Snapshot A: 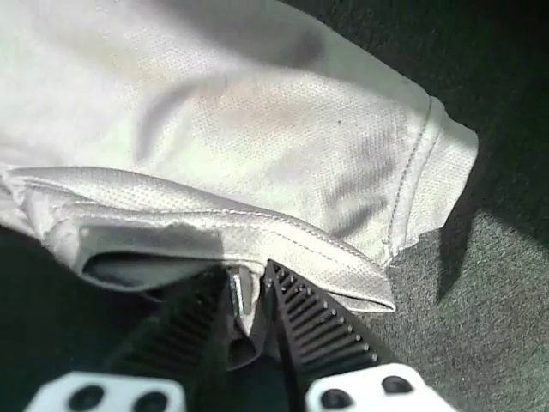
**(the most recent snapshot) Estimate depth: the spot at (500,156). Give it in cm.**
18.1

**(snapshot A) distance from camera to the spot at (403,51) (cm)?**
16.6

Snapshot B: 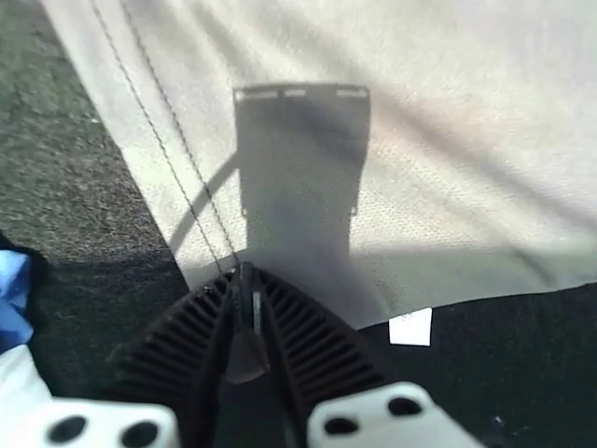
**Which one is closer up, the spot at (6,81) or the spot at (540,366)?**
spot at (6,81)

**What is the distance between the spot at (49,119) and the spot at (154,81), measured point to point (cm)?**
3.8

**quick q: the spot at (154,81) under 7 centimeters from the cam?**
No.

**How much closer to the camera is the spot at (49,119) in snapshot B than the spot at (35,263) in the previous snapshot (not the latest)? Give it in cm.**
2.4

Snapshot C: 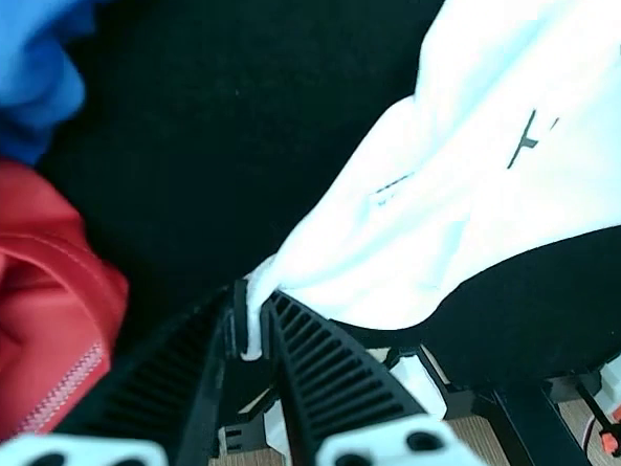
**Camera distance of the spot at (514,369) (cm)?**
31.6

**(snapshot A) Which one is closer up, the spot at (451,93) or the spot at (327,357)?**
spot at (327,357)

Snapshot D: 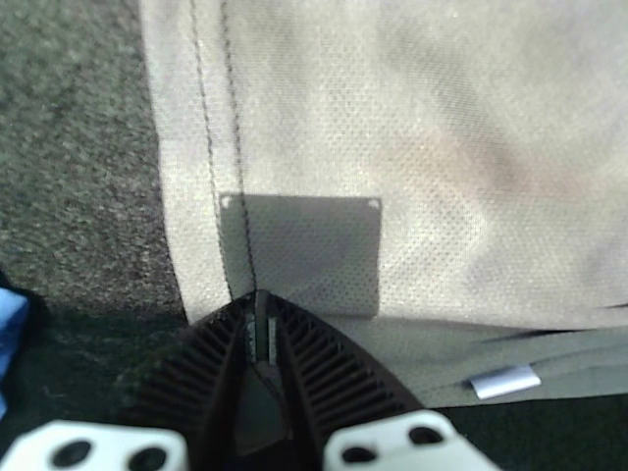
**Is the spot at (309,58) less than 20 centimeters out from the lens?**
Yes.

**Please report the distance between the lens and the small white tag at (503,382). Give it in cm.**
13.9

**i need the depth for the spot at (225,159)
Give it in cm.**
11.2

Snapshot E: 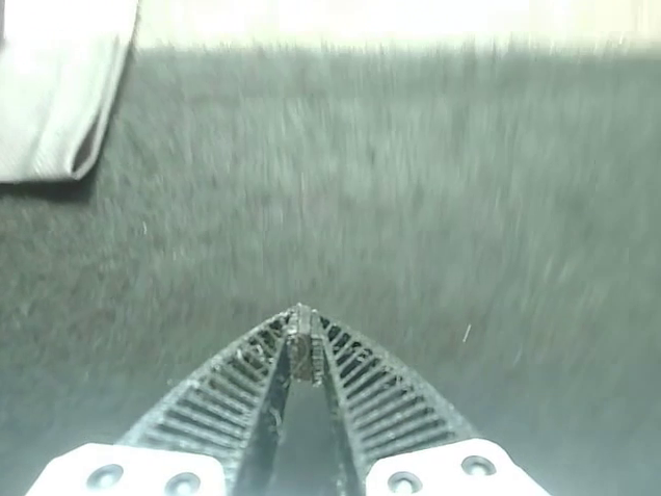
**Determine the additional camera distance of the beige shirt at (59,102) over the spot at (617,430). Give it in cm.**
2.4

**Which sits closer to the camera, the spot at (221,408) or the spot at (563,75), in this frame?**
spot at (221,408)

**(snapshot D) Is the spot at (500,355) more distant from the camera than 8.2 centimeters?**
Yes.

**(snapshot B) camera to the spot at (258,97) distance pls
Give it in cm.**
13.8

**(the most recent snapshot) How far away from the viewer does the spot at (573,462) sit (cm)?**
14.0

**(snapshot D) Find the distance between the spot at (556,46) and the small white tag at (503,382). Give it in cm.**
9.8

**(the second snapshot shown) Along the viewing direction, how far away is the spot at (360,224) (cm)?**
15.7

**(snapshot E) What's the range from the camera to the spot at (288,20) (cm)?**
17.5

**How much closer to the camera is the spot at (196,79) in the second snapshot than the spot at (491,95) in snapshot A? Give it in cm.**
3.9

